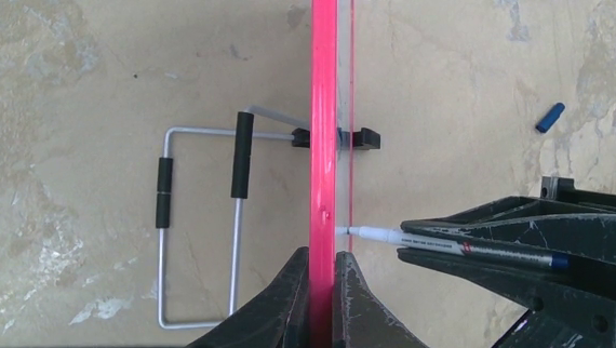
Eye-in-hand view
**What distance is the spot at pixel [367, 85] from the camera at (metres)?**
around 0.416 m

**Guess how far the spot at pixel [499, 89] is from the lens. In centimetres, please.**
around 46.1 cm

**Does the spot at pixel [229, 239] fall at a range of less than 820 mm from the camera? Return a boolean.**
true

